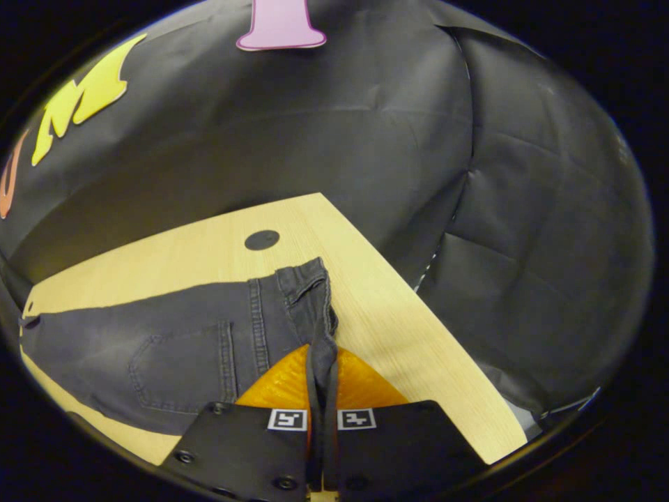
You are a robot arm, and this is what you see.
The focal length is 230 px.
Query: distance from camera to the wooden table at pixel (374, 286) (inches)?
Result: 8.6 in
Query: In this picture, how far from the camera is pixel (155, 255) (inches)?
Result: 11.6 in
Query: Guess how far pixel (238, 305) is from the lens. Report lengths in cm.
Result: 20.4 cm
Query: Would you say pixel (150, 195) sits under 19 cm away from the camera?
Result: No
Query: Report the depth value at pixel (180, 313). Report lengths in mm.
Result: 192 mm
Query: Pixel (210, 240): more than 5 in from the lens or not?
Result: Yes
